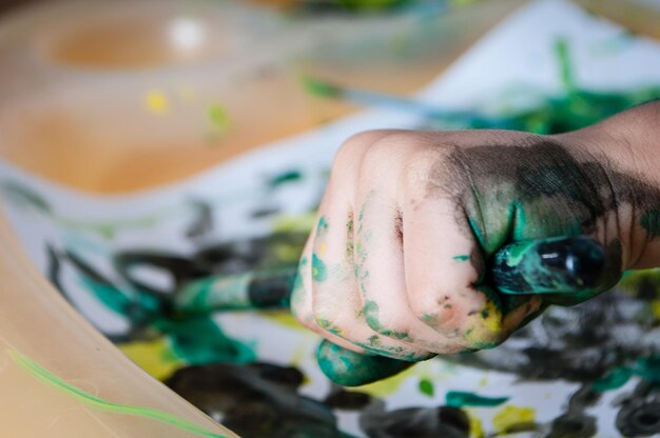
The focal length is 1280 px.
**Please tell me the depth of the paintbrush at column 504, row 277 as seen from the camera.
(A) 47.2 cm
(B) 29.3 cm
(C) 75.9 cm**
(B) 29.3 cm

